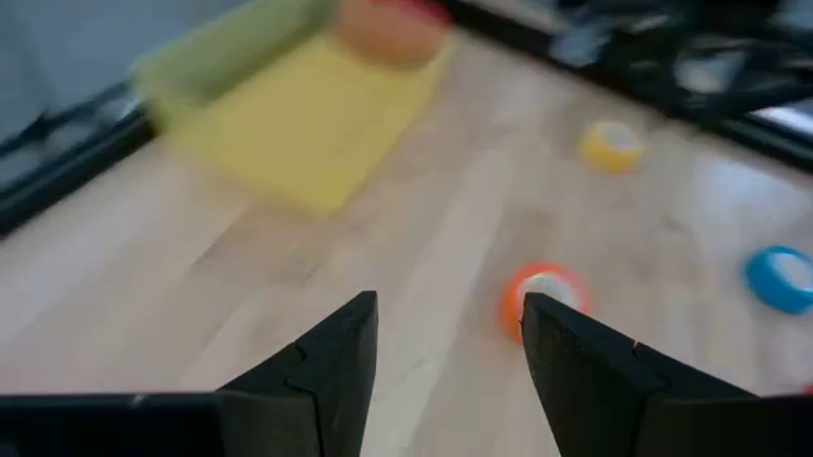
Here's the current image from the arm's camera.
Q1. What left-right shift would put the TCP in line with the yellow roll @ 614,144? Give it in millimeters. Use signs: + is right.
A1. +210

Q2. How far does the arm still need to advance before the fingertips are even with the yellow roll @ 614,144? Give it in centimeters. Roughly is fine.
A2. 35

